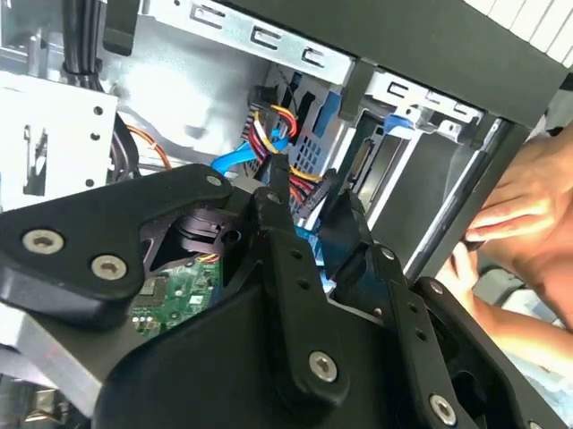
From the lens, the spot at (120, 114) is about 27.9 centimetres away.
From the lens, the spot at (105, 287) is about 6.2 centimetres away.
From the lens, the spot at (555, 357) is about 69.7 centimetres away.
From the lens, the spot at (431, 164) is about 24.7 centimetres away.
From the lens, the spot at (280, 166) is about 13.9 centimetres away.
